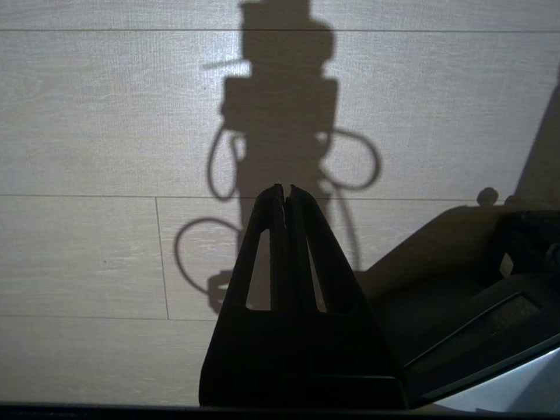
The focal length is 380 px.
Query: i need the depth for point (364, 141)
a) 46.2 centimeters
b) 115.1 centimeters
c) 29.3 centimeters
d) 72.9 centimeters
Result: a
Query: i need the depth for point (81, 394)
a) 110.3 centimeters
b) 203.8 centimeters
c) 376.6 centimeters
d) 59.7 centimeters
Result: d
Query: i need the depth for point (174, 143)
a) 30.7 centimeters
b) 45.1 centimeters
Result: b
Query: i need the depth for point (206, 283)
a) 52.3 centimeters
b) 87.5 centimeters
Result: a
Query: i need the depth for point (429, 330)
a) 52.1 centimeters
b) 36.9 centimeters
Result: b
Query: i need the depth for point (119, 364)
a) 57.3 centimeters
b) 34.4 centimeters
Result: a
